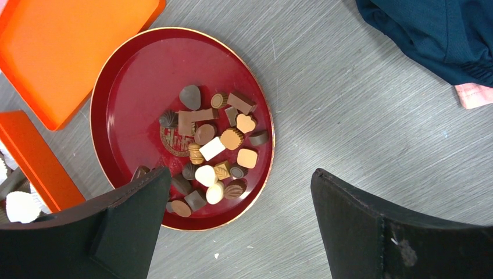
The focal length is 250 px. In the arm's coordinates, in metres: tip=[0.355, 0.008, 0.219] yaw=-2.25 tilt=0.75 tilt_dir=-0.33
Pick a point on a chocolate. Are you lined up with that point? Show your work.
Chocolate: at (190, 92)
Going straight down, the gripper lands at: (286, 130)
Error right in the image ≈ -0.129 m
Error up in the image ≈ 0.050 m
Image right, in the arm's axes = (cos(yaw), sin(yaw)) = (cos(-2.25), sin(-2.25)) = (-0.628, -0.778)
Image up, in the arm's axes = (-sin(yaw), cos(yaw)) = (0.778, -0.628)
Move = error right · image right + error up · image up = -0.129 · (-0.628, -0.778) + 0.050 · (0.778, -0.628) = (0.120, 0.069) m
Goal = tip + move = (0.355, 0.008) + (0.120, 0.069) = (0.475, 0.077) m
Distance to move = √(0.120² + 0.069²) = 0.138 m
Lined up (within 0.02 m)? 0.138 ≥ 0.02, so no
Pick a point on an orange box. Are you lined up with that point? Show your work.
Orange box: at (62, 35)
Going straight down, the gripper lands at: (286, 130)
Error right in the image ≈ -0.371 m
Error up in the image ≈ 0.146 m
Image right, in the arm's axes = (cos(yaw), sin(yaw)) = (cos(-2.25), sin(-2.25)) = (-0.628, -0.778)
Image up, in the arm's axes = (-sin(yaw), cos(yaw)) = (0.778, -0.628)
Move = error right · image right + error up · image up = -0.371 · (-0.628, -0.778) + 0.146 · (0.778, -0.628) = (0.347, 0.197) m
Goal = tip + move = (0.355, 0.008) + (0.347, 0.197) = (0.702, 0.205) m
Distance to move = √(0.347² + 0.197²) = 0.399 m
Lined up (within 0.02 m)? 0.399 ≥ 0.02, so no
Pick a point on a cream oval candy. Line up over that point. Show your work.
Cream oval candy: at (206, 176)
Going straight down, the gripper lands at: (286, 130)
Error right in the image ≈ -0.112 m
Error up in the image ≈ -0.071 m
Image right, in the arm's axes = (cos(yaw), sin(yaw)) = (cos(-2.25), sin(-2.25)) = (-0.628, -0.778)
Image up, in the arm's axes = (-sin(yaw), cos(yaw)) = (0.778, -0.628)
Move = error right · image right + error up · image up = -0.112 · (-0.628, -0.778) + (-0.071) · (0.778, -0.628) = (0.015, 0.132) m
Goal = tip + move = (0.355, 0.008) + (0.015, 0.132) = (0.370, 0.140) m
Distance to move = √(0.015² + 0.132²) = 0.133 m
Lined up already (within 0.02 m)? 0.133 ≥ 0.02, so no
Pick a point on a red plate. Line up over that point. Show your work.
Red plate: at (171, 58)
Going straight down, the gripper lands at: (286, 130)
Error right in the image ≈ -0.168 m
Error up in the image ≈ 0.100 m
Image right, in the arm's axes = (cos(yaw), sin(yaw)) = (cos(-2.25), sin(-2.25)) = (-0.628, -0.778)
Image up, in the arm's axes = (-sin(yaw), cos(yaw)) = (0.778, -0.628)
Move = error right · image right + error up · image up = -0.168 · (-0.628, -0.778) + 0.100 · (0.778, -0.628) = (0.183, 0.068) m
Goal = tip + move = (0.355, 0.008) + (0.183, 0.068) = (0.538, 0.076) m
Distance to move = √(0.183² + 0.068²) = 0.195 m
Lined up already (within 0.02 m)? 0.195 ≥ 0.02, so no
